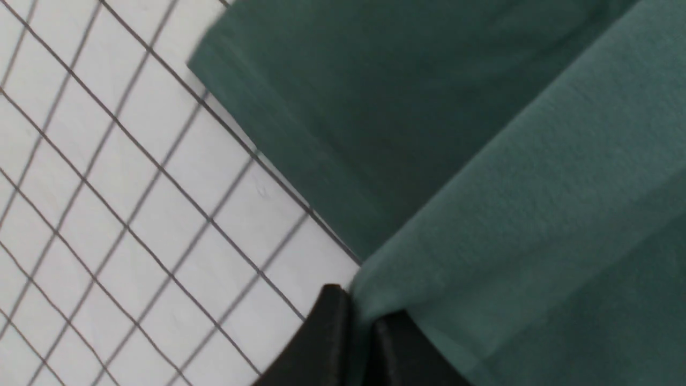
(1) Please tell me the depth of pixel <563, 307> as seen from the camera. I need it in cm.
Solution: about 20 cm
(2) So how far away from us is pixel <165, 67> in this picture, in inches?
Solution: about 10 in
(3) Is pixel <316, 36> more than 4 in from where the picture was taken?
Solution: yes
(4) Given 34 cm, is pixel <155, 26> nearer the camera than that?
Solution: yes
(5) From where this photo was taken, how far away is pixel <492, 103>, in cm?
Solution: about 20 cm
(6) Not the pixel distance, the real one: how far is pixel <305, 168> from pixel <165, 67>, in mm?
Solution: about 92 mm
